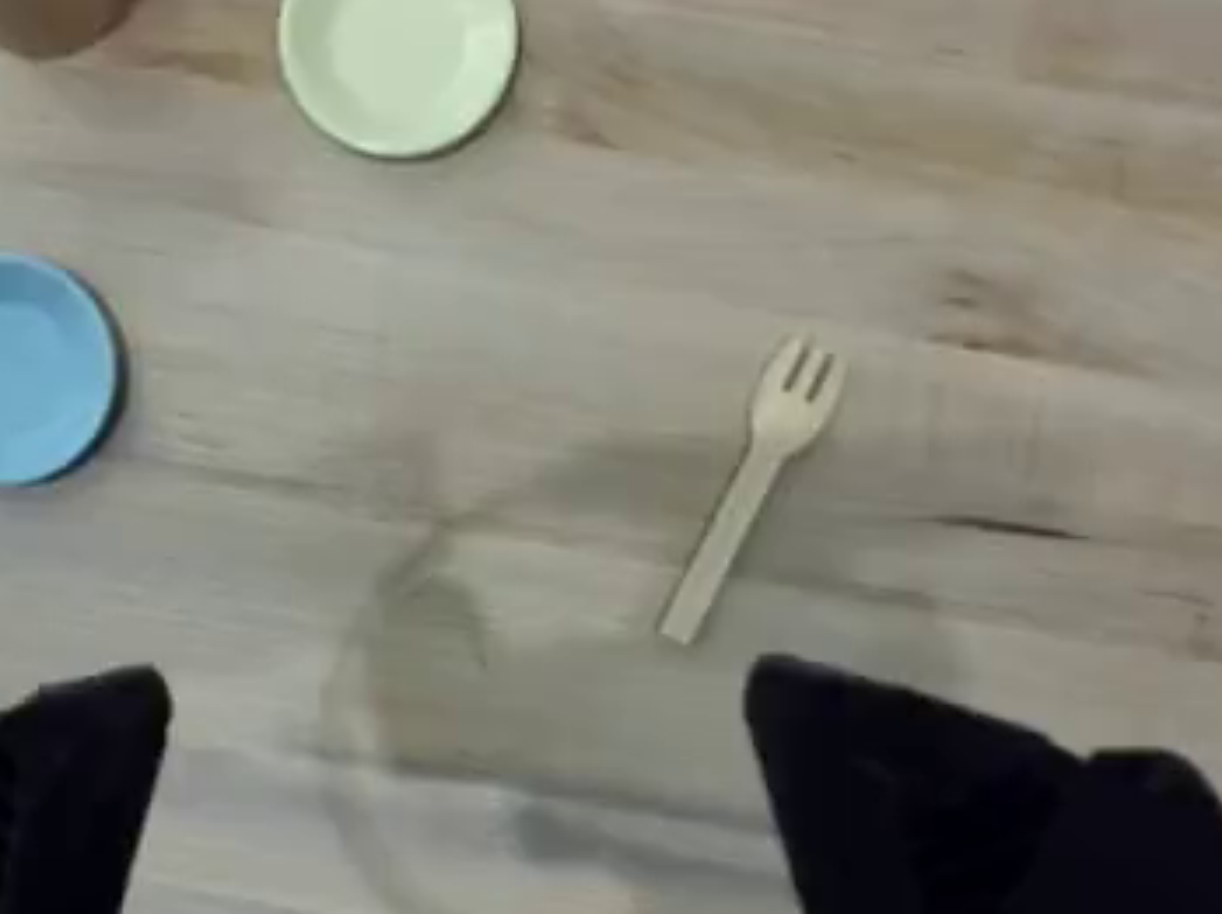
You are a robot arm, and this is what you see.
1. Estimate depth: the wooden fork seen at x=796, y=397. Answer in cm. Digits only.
43.8
